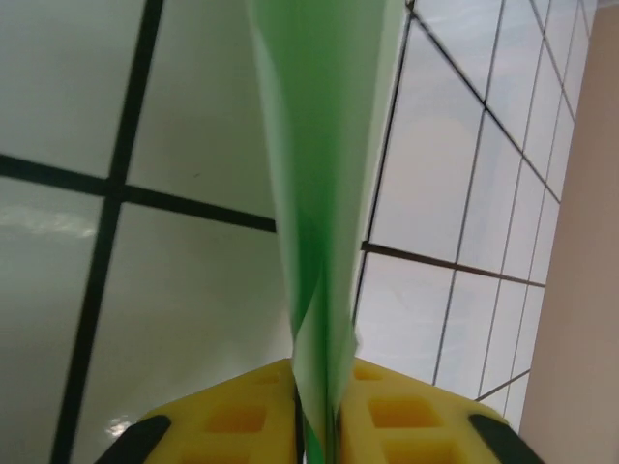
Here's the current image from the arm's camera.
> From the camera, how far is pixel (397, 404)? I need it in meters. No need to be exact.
0.07m
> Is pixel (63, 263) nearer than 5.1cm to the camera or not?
no
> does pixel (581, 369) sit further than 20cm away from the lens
yes
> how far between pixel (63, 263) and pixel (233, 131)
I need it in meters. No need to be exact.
0.05m
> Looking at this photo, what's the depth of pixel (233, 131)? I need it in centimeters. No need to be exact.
10cm
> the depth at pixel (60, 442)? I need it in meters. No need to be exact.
0.08m
